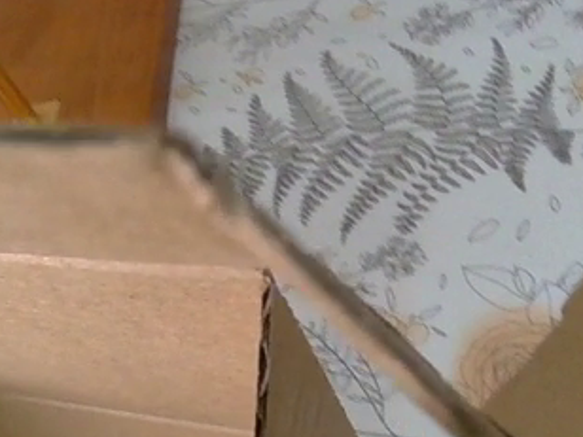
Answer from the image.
> is pixel <309, 237> closer than 200 mm to the camera
no
> Please compare pixel <474, 152> and pixel <445, 16> and say which is nearer to the camera.
pixel <474, 152>
> What's the spatial distance between pixel <309, 237> and pixel <449, 244>?
about 53 mm
> what is distance between pixel <502, 74> and pixel <474, 152>
about 40 mm
> Depth to pixel <449, 59>, please.
about 321 mm
> How far is pixel <453, 57> from me, looking through this camera?
about 321 mm
> Please give distance of pixel <449, 59> from pixel <445, 16>.
about 27 mm
> Please tell me the depth of pixel <449, 244> as seen from the camera.
about 270 mm
